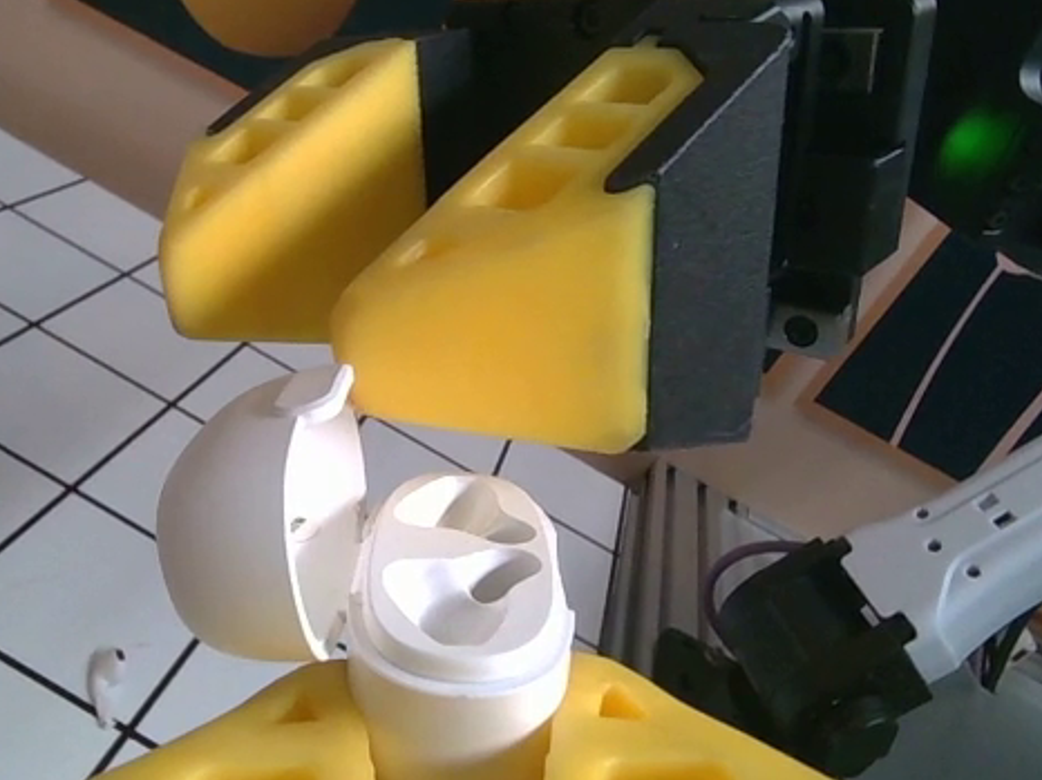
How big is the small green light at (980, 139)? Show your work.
Physical size ~ 1.6 cm
Endpoints: (968, 179), (990, 111)
Size in the image = sqrt((990 - 968)**2 + (179 - 111)**2) = 71 px
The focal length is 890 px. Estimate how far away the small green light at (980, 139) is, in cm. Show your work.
Distance = focal length * physical size / size in the image = 890 * 1.6 / 71 = 20.1 cm
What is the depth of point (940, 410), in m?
0.678
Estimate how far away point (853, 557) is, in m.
0.406
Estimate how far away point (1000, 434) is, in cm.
67.3
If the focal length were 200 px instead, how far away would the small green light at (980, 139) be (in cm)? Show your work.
Distance = focal length * physical size / size in the image = 200 * 1.6 / 71 = 4.5 cm
